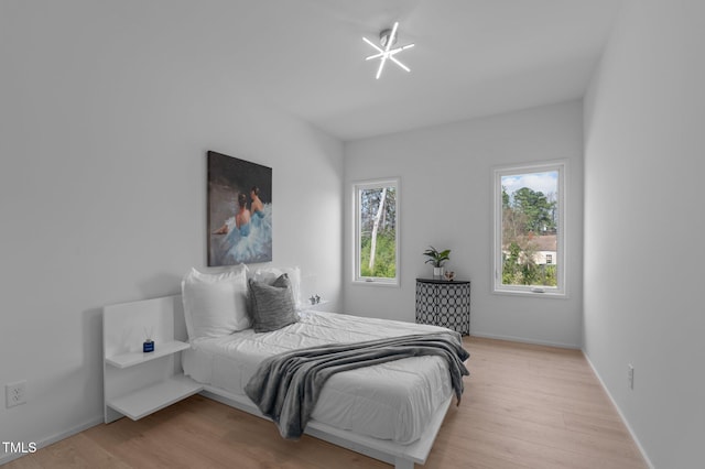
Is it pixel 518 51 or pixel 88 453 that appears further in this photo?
pixel 518 51

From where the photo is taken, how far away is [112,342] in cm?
233

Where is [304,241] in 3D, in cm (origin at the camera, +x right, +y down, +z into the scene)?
(-63, 9, 439)

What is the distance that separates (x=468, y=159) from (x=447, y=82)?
1.33m

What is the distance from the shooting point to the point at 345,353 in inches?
89.8

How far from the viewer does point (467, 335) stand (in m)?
4.38

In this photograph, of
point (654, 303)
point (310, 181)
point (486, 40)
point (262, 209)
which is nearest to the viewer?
point (654, 303)

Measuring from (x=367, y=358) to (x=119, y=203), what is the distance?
210 centimetres

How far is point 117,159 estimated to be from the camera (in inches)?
95.4

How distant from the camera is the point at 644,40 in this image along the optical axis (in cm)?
192

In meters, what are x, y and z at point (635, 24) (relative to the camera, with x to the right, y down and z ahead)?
(1.76, -1.30, 2.07)

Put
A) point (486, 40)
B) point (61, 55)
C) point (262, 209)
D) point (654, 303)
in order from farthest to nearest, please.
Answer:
point (262, 209)
point (486, 40)
point (61, 55)
point (654, 303)

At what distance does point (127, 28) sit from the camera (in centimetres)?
243

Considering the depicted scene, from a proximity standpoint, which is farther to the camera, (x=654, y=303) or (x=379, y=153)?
(x=379, y=153)

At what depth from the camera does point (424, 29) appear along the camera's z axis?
253 cm

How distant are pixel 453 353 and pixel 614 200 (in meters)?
1.68

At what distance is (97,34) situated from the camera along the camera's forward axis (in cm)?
229

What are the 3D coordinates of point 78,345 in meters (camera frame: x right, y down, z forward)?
(-1.82, 0.73, 2.21)

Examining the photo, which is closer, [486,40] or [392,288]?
[486,40]

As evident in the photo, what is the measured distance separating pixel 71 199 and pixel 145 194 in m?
0.49

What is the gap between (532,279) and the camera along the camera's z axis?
4.16 m

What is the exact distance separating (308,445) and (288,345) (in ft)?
2.35

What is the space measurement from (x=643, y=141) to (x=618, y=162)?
55 cm
